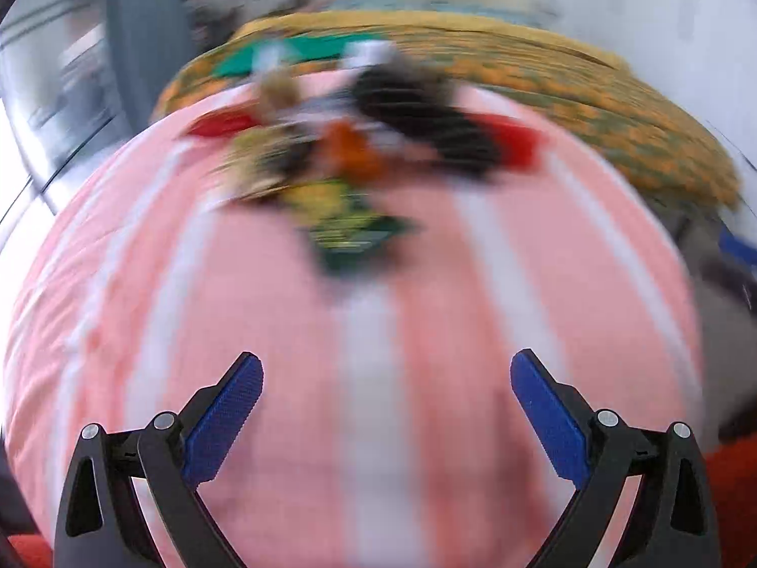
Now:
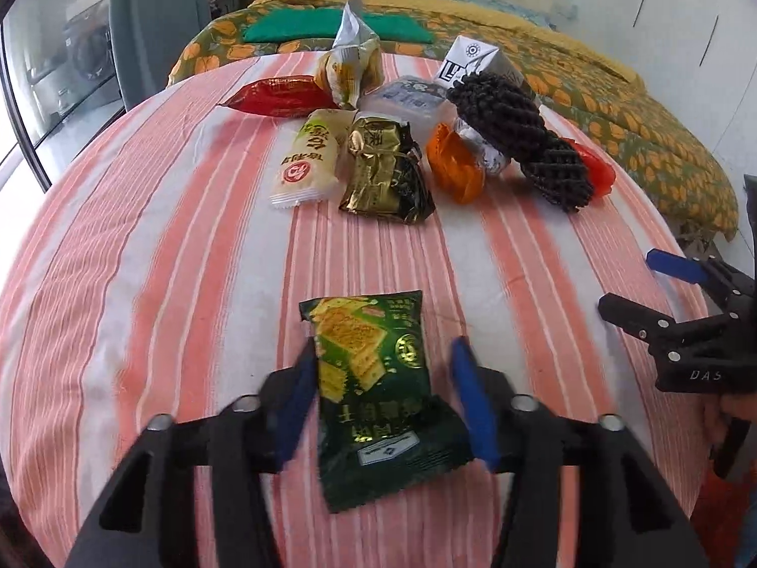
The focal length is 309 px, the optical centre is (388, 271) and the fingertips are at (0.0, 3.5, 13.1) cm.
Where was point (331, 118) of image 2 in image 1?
[260, 132]
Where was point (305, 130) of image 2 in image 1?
[236, 145]
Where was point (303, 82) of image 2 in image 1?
[245, 108]
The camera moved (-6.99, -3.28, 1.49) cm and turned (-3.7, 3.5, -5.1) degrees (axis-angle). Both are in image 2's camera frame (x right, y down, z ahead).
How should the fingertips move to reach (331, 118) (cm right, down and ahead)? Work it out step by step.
Match in image 1: (260, 132)
Lens distortion: too large to triangulate
Estimated depth ≈ 18.6 cm
Right of the camera ≈ -3.8 cm
Down from the camera ≈ -10.2 cm
From the fingertips = (right, down, depth) - fingertips = (-3.8, -10.2, 18.6) - (0.0, 3.5, 13.1) = (-3.8, -13.7, 5.5) cm
Would the fingertips close on that exact spot? no
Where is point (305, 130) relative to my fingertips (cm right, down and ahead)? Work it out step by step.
Match in image 1: (236, 145)
Lens distortion: too large to triangulate
Estimated depth ≈ 17.5 cm
Right of the camera ≈ -5.2 cm
Down from the camera ≈ -8.9 cm
From the fingertips = (right, down, depth) - fingertips = (-5.2, -8.9, 17.5) - (0.0, 3.5, 13.1) = (-5.2, -12.4, 4.4) cm
Would the fingertips close on that exact spot? no
